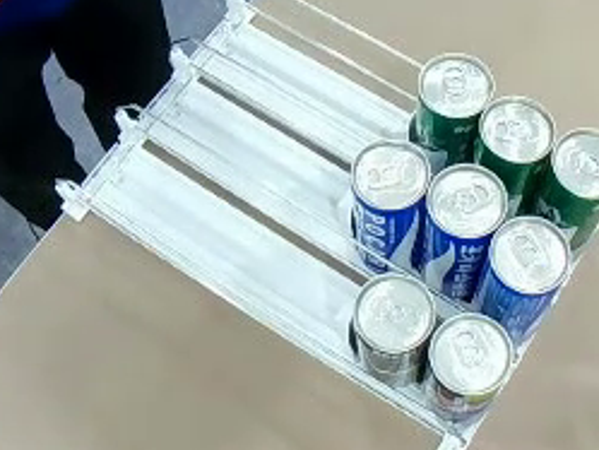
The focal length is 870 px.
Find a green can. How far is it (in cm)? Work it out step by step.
Position in the image: (513, 147)
Endpoints: (480, 134), (543, 169)
Size in the image = √((543 - 480)² + (169 - 134)²) = 72 px
Actual size ≈ 4.8 cm
Depth = focal length · actual size / size in the image = 870 · 4.8 / 72 = 58.0 cm
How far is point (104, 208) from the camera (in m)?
0.690
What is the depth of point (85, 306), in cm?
66.3
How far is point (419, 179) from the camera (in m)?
0.555
